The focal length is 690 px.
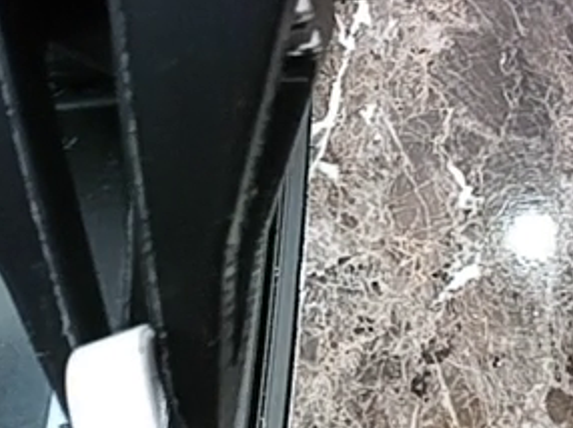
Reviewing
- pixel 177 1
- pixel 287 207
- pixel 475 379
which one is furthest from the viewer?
pixel 287 207

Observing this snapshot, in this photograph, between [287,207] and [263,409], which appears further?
[287,207]

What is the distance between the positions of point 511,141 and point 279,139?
0.276 meters

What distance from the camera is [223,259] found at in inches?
3.04

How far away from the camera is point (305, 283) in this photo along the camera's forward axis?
0.345 m

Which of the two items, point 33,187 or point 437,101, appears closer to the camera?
point 33,187

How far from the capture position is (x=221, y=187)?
7.3 centimetres

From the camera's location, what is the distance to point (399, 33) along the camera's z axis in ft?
1.315

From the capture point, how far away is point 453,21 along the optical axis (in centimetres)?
39.7

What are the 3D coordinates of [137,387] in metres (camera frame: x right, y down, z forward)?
(-0.016, 0.019, 0.072)

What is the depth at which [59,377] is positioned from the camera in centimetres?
8.4

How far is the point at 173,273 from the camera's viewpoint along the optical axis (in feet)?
0.254

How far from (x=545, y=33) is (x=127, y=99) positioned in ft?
1.205

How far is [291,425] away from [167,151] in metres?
0.266

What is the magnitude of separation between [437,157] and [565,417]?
0.489ft

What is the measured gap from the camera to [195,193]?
2.90 inches

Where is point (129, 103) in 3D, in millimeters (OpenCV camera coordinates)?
(-16, -12, 70)

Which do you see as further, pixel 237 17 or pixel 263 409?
pixel 263 409

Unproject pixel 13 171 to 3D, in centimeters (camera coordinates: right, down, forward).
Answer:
(-3.1, -0.5, 7.4)

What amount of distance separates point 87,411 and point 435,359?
0.872 feet

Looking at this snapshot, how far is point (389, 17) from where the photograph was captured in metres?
0.408

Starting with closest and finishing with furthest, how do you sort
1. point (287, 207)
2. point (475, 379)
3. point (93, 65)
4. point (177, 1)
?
point (177, 1) → point (93, 65) → point (475, 379) → point (287, 207)

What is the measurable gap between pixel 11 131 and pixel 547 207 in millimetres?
310
